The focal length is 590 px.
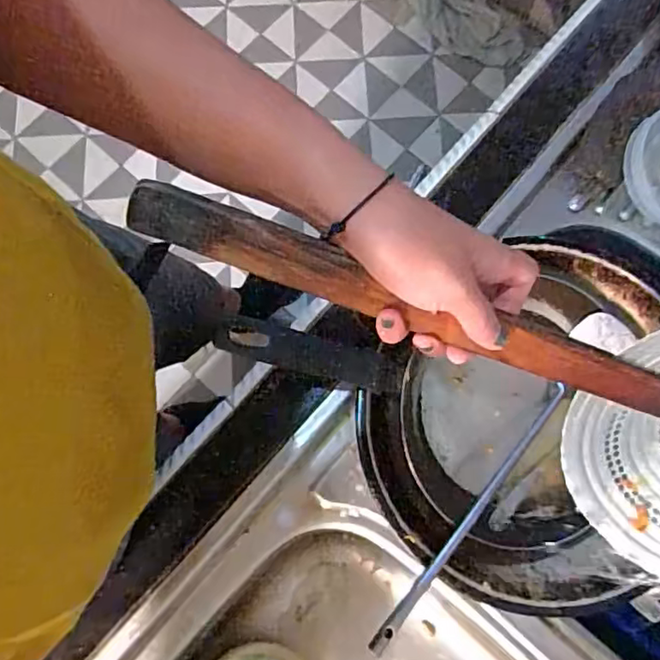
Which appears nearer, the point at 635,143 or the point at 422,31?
the point at 635,143

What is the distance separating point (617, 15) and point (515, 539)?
55.3 cm

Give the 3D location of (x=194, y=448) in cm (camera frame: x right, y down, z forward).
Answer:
(-12.3, 10.9, 54.7)

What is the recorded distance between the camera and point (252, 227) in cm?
29.8

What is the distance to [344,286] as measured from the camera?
320mm

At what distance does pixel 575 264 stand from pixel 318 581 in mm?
430

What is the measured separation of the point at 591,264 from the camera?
522 mm

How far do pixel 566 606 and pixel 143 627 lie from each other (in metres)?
0.352

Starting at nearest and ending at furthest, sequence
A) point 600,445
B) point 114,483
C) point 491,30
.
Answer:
point 114,483
point 600,445
point 491,30

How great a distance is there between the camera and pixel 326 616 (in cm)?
64.4

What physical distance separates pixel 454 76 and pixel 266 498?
4.485 ft

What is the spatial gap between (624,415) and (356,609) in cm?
38.3

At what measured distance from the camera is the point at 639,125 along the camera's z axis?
55.9 centimetres

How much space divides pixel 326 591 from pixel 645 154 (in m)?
0.564

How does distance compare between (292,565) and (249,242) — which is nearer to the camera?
(249,242)

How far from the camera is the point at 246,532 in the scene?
0.529m

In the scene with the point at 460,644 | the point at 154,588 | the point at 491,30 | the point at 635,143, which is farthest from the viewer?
the point at 491,30

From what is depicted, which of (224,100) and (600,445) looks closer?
(224,100)

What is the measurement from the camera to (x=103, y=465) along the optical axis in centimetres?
36.2

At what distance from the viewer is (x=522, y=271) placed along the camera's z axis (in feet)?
1.106

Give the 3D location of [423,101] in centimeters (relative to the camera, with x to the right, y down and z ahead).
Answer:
(25.0, -61.1, 155.4)

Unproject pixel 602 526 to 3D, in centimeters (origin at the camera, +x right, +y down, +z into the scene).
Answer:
(20.0, 14.5, 42.2)

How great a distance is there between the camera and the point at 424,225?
29.3 cm
